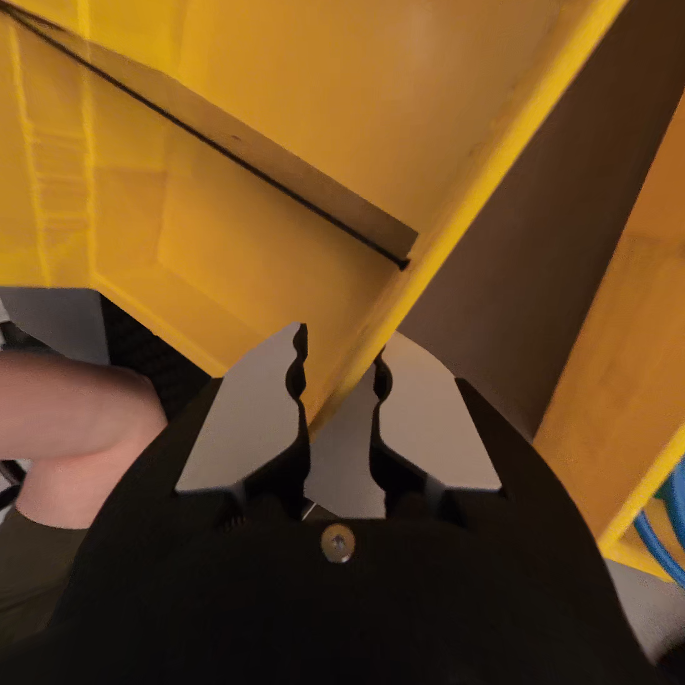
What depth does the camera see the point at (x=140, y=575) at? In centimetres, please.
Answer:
4.9 centimetres.
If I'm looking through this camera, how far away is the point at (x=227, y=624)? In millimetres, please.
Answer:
41 millimetres.
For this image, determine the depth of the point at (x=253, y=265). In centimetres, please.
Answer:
21.0 centimetres.
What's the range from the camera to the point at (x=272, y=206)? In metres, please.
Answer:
0.188 metres.
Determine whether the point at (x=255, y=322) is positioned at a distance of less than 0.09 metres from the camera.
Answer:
No.
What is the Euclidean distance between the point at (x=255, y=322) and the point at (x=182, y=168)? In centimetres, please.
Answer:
11.7 centimetres.
